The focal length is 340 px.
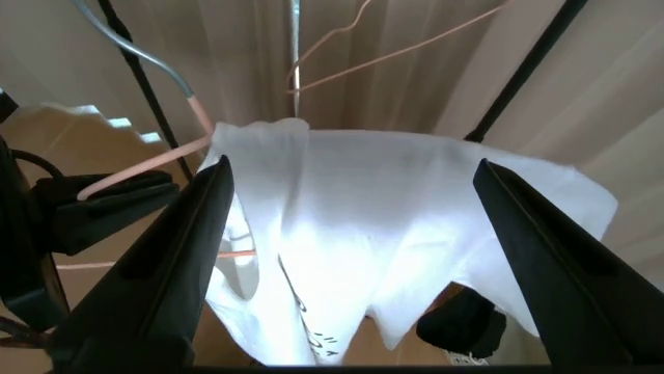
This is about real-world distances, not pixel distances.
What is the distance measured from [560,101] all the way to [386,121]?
41.4 cm

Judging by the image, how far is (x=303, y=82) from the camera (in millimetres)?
844

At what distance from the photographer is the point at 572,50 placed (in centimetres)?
60.9

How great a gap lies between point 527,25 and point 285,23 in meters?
0.48

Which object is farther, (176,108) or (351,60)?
(176,108)

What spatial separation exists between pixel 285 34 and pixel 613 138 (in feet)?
2.49

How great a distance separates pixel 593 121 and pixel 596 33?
20.9 cm

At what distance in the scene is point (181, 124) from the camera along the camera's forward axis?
1198 mm

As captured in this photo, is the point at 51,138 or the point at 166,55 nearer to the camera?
the point at 166,55

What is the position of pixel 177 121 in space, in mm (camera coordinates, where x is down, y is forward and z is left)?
(-235, 1186, 548)

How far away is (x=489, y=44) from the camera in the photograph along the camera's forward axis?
0.63 metres

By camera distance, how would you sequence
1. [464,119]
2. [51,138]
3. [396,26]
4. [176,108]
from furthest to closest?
[51,138] > [176,108] > [464,119] > [396,26]

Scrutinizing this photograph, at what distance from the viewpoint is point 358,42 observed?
0.76 metres

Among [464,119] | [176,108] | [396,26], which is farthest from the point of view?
[176,108]

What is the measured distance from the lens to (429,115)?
84.8 cm

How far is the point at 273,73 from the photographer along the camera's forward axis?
885 mm

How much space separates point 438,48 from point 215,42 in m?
0.53

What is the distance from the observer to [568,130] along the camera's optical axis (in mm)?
749

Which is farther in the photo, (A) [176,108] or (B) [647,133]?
(A) [176,108]

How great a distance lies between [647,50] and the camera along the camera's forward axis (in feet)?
1.84

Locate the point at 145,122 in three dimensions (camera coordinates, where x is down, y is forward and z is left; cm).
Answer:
(-24.9, 127.8, 71.6)

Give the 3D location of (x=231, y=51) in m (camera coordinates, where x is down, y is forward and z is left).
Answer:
(-0.346, 0.851, 0.255)

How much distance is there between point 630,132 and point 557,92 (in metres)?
0.18
